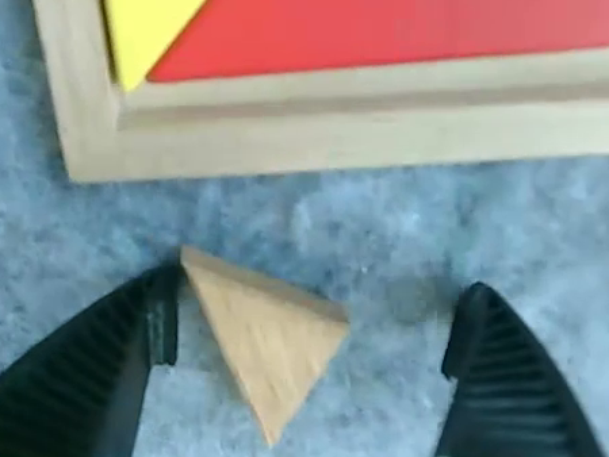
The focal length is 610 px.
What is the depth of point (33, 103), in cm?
10.4
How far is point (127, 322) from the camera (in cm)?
10.2
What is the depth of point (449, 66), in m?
0.093
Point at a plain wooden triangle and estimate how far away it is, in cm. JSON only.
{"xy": [278, 333], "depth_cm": 11.2}
